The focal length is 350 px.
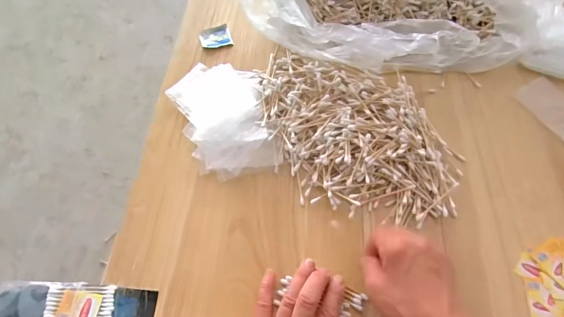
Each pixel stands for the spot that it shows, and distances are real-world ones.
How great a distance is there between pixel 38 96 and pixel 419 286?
1.34 metres

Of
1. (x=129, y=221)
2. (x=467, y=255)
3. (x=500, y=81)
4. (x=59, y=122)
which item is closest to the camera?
(x=467, y=255)

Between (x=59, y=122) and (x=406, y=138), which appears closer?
(x=406, y=138)

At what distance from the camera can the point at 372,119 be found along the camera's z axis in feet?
1.52

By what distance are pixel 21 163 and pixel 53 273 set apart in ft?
1.27

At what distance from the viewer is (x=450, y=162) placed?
1.471ft

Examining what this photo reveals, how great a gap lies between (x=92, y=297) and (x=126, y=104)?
0.95 metres

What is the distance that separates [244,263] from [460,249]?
251 millimetres

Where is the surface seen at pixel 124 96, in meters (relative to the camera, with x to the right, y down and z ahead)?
(-0.542, -0.213, 1.211)

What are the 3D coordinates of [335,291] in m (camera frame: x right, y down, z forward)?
(0.056, 0.140, 0.369)

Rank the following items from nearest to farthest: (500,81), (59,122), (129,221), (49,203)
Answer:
(129,221) → (500,81) → (49,203) → (59,122)

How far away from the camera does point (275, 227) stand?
1.395 ft

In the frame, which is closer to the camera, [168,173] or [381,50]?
[381,50]

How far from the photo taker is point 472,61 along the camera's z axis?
0.42 m

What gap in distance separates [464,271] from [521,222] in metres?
0.10

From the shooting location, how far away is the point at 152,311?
0.39 m

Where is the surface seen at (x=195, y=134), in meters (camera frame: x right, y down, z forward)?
(-0.117, -0.032, 0.478)

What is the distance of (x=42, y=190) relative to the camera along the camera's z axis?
1063 millimetres

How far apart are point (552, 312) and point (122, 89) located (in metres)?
1.26

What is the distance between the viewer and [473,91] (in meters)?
0.51

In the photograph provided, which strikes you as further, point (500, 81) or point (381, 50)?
point (500, 81)

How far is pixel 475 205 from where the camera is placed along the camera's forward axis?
426 mm

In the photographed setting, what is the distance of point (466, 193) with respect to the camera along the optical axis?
43.4 cm
